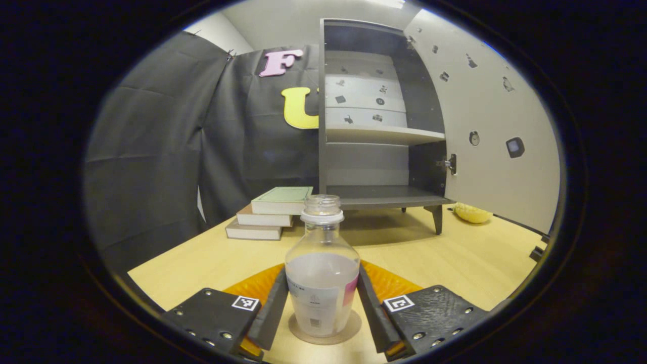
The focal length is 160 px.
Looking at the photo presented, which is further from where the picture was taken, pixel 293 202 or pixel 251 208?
pixel 251 208

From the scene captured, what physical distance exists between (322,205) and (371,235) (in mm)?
421

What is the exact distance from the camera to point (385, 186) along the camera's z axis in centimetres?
61.7

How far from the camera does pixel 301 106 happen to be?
0.797 metres

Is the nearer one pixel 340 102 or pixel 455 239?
pixel 455 239

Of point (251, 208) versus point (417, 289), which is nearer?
point (417, 289)

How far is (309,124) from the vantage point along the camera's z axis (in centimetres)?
79.7

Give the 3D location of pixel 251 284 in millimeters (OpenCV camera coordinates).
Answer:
(-54, 86, 91)

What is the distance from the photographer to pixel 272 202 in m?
0.463

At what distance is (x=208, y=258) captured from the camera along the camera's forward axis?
0.296 m

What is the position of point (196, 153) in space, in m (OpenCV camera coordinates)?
(-0.728, -0.196, 0.707)

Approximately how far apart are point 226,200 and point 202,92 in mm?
829

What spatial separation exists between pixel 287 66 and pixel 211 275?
1258 mm

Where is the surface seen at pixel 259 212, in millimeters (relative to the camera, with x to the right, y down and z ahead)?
(-196, 98, 463)

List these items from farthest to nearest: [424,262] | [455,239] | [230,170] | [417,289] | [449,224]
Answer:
[230,170]
[449,224]
[455,239]
[424,262]
[417,289]

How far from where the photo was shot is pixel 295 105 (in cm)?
79.8

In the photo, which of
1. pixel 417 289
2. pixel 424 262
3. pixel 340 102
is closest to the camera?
pixel 417 289

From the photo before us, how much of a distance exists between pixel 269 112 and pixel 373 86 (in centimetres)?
57.9

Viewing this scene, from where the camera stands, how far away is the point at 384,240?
0.424m

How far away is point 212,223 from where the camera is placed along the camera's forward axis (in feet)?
2.661

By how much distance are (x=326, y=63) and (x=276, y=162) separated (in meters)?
0.655

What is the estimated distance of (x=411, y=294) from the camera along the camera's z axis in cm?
6.8

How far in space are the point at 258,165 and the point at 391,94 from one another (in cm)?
80.3
